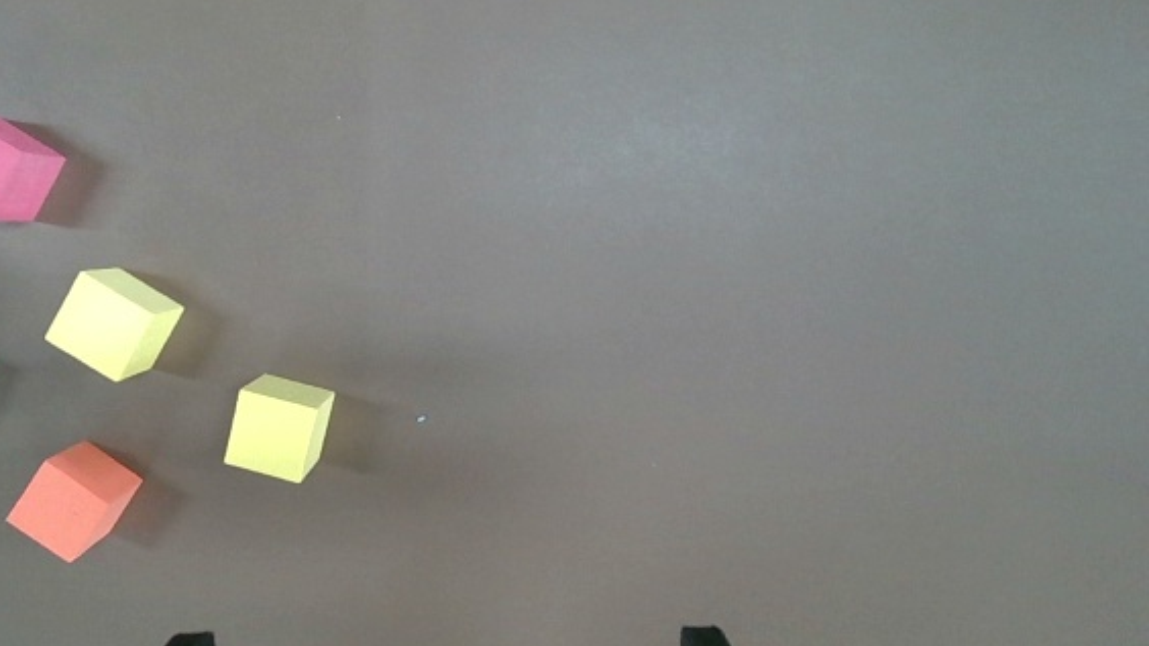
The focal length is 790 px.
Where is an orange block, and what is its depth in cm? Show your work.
Position in the image: (82, 490)
Endpoints: (45, 544), (105, 455)
Apparent size = sqrt((105 - 45)^2 + (544 - 455)^2) = 107 px
True size: about 8.0 cm
Distance from the camera = focal length * true size / apparent size = 790 * 8.0 / 107 = 59.1 cm
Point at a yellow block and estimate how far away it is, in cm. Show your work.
Position in the image: (115, 323)
Endpoints: (87, 366), (139, 280)
Apparent size = sqrt((139 - 87)^2 + (366 - 280)^2) = 100 px
True size: about 7.5 cm
Distance from the camera = focal length * true size / apparent size = 790 * 7.5 / 100 = 59.2 cm
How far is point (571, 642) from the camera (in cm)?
68.0
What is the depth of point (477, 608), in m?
0.677
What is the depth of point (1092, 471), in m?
0.644
